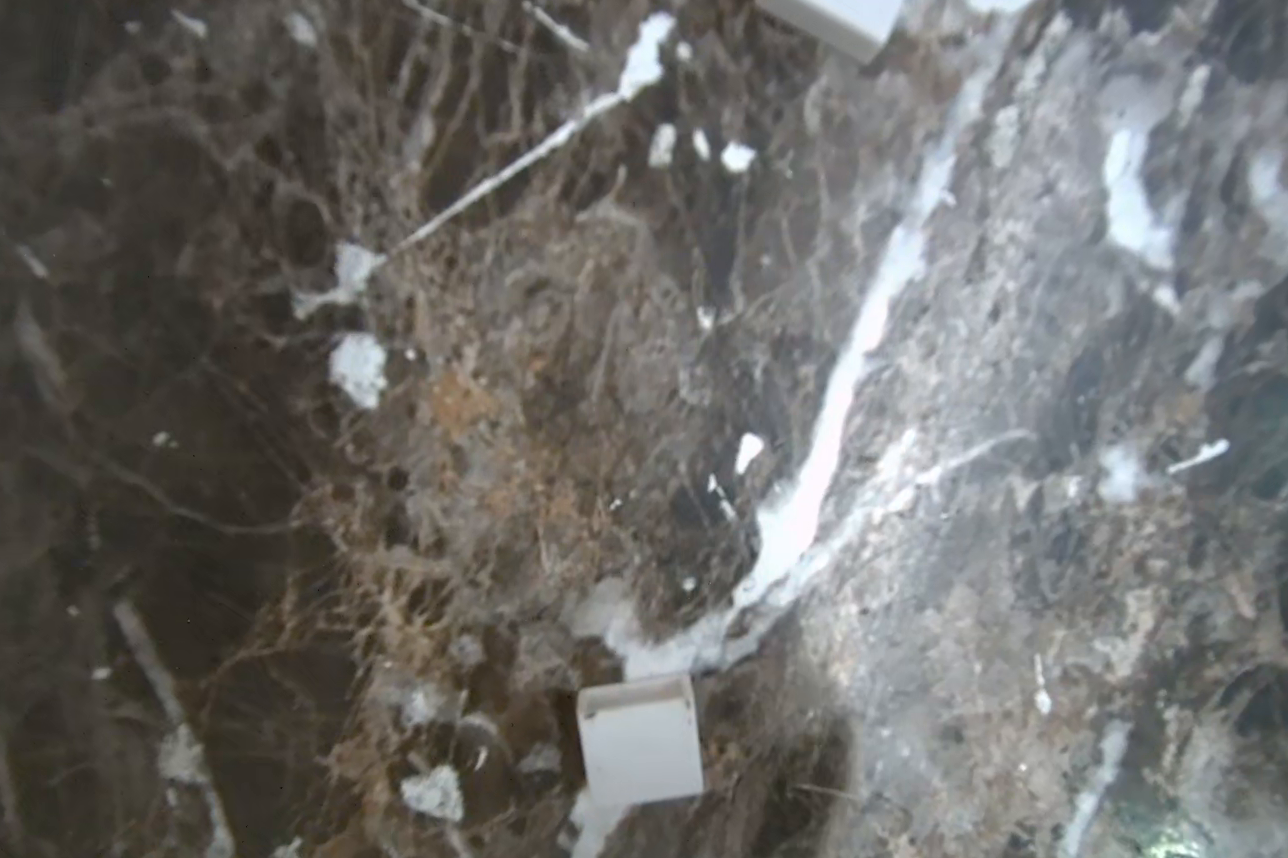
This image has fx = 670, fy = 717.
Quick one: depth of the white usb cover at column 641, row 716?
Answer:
approx. 10.6 cm
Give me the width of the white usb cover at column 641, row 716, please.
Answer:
approx. 1.9 cm
